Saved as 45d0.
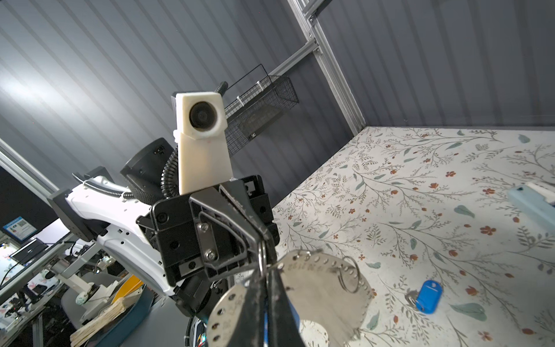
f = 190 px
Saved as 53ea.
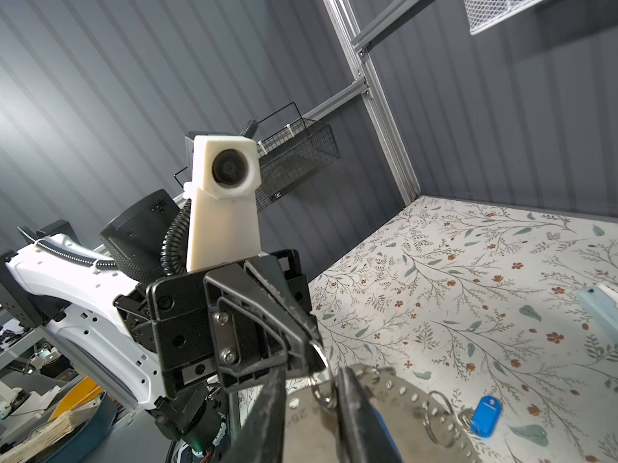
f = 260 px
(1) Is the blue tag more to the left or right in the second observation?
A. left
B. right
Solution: B.
